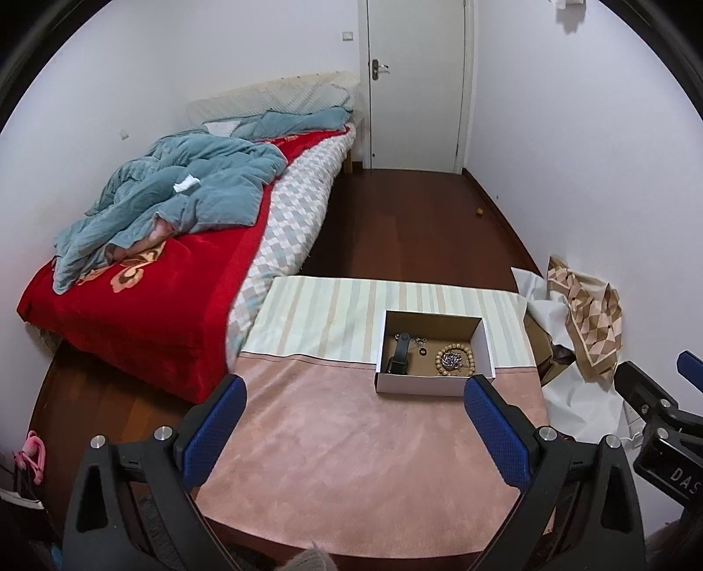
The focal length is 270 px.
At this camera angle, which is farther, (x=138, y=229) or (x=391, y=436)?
(x=138, y=229)

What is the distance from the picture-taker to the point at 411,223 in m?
1.586

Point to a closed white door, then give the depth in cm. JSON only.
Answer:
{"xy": [415, 83], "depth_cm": 163.2}

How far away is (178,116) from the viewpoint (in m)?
1.717

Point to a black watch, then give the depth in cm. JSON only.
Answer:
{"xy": [400, 353], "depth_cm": 41.2}

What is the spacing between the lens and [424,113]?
5.982ft

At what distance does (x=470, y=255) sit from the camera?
1.364 m

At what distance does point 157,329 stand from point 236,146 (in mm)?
825

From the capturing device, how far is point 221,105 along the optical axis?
1.690 m

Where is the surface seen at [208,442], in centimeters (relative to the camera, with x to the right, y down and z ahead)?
(-5.0, 5.0, 7.3)

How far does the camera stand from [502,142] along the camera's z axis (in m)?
1.369

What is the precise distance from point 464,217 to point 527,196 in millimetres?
506

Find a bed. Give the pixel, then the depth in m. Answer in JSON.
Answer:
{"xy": [132, 286], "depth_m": 0.530}

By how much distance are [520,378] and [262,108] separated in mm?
2414

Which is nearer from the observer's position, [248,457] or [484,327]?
[248,457]

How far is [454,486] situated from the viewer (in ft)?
0.984

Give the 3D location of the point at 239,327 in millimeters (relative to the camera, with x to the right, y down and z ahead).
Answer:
(-223, 58, 492)

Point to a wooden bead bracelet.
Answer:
(455,359)

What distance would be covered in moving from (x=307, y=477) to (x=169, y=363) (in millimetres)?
434

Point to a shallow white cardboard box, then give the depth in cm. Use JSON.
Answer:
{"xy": [432, 383], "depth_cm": 37.1}

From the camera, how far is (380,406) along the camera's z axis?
400mm

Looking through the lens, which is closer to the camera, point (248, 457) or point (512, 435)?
point (512, 435)
